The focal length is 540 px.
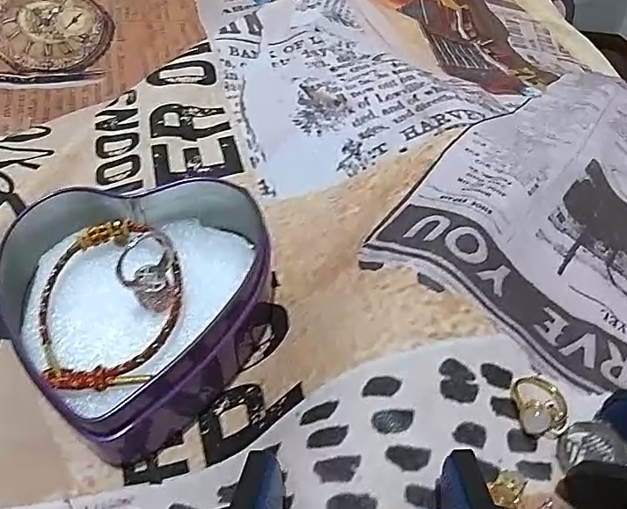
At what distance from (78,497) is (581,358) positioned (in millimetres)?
170

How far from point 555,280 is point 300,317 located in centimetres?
9.4

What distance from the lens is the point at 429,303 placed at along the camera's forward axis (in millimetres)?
162

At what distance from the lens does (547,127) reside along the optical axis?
0.273m

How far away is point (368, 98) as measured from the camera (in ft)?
0.907

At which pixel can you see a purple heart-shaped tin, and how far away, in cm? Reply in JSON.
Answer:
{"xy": [185, 398], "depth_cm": 16.7}

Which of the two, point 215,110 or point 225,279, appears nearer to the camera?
point 225,279

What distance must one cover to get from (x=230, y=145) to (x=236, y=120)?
2.2cm

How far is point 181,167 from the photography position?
24.6 cm

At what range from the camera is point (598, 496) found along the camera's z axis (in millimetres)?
112

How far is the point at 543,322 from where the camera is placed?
0.169 metres

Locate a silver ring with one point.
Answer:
[148,272]

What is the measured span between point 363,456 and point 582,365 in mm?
80

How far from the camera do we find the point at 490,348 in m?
0.154

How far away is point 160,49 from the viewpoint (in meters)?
0.470

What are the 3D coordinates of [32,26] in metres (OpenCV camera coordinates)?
(-0.256, -0.214, 0.414)

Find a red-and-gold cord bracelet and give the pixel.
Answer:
(57, 327)

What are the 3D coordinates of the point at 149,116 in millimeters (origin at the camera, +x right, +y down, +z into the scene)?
(-84, -73, 265)

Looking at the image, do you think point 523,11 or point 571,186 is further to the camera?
point 523,11

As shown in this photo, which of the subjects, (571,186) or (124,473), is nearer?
(124,473)
